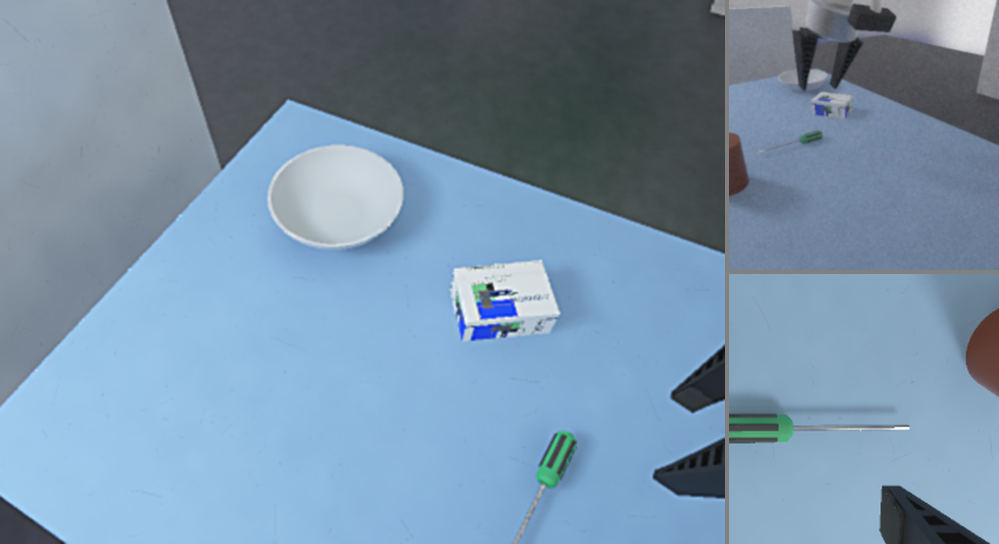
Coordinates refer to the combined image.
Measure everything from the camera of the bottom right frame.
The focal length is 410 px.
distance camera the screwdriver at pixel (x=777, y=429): Looks like 9.4 in.
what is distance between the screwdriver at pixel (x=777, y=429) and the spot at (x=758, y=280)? Somewhere around 3.4 in.
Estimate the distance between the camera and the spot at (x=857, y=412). Roughly 10.8 in.
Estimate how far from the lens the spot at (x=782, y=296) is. About 8.6 in.
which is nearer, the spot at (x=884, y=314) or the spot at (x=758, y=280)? Looks like the spot at (x=758, y=280).
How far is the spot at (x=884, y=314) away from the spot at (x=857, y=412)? About 2.6 in.
